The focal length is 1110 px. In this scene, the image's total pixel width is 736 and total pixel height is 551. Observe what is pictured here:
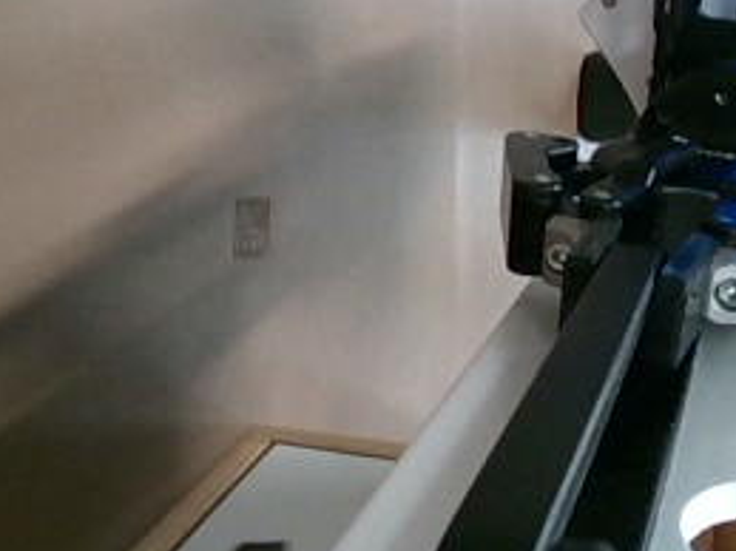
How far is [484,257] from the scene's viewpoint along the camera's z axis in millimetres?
781

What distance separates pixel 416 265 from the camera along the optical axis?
634mm

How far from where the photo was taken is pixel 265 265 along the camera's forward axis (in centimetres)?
44.4

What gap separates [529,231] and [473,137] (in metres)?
0.437

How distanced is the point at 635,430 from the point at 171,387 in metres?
0.207

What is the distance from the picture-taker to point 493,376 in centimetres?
24.7

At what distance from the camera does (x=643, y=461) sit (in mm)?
209

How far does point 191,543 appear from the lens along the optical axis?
39.0cm

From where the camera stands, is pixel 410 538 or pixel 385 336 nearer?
pixel 410 538

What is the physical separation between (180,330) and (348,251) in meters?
0.153

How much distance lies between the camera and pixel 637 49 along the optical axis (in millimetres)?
323

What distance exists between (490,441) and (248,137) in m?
0.223

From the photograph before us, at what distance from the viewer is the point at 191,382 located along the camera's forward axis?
40.0 cm

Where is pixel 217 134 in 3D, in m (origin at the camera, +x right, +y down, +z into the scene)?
(-0.052, -0.050, 0.396)

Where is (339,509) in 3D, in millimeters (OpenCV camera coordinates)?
(-9, 82, 401)

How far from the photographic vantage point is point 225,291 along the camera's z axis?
1.361 feet

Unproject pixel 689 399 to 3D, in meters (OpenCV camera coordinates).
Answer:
(0.069, 0.026, 0.232)

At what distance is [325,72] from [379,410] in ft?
0.665

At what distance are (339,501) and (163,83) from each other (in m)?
0.161
